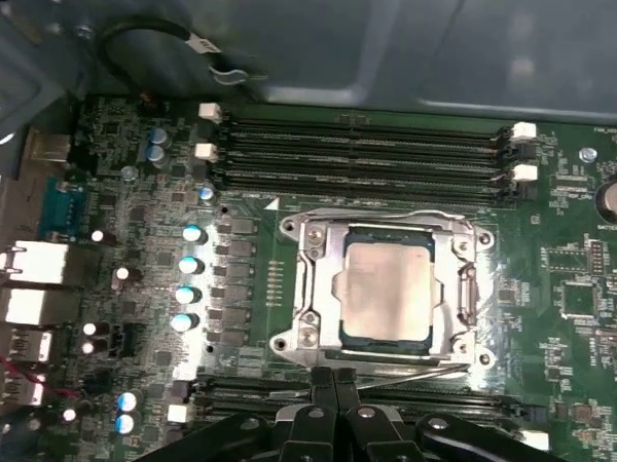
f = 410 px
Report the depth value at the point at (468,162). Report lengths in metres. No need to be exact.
Its depth is about 0.20 metres.
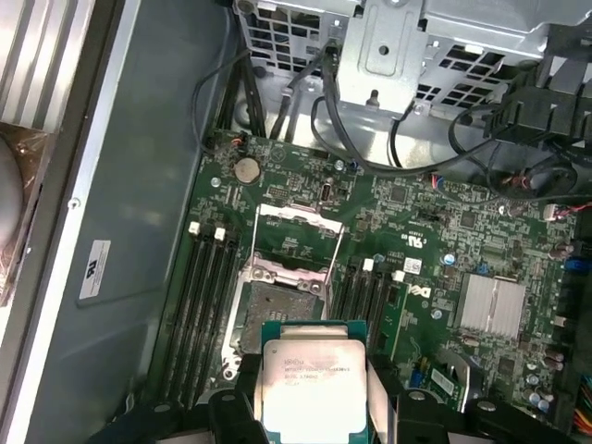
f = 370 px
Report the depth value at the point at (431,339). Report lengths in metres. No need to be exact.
Its depth is about 0.29 metres.
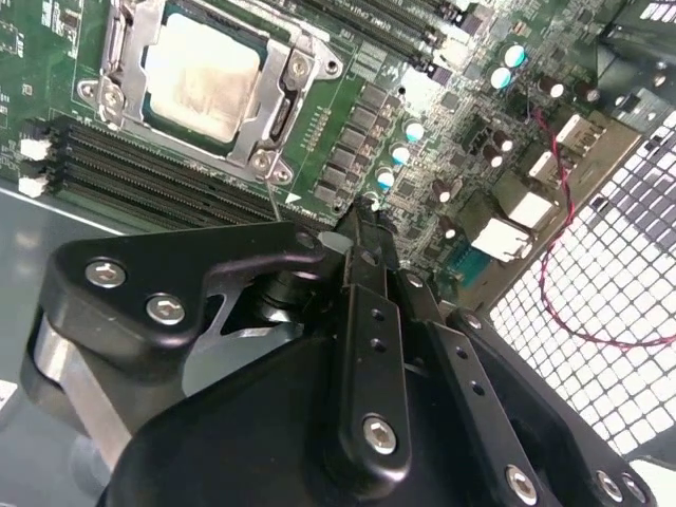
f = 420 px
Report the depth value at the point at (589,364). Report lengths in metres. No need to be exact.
Its depth is about 0.15 metres.
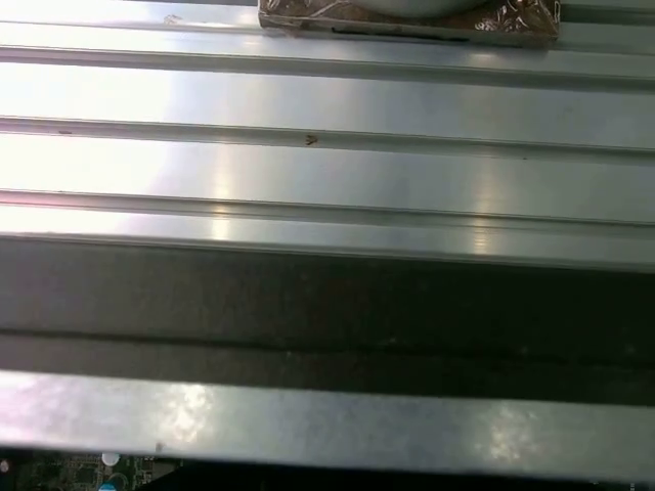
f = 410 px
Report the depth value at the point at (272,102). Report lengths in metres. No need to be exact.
Its depth is about 0.22 metres.
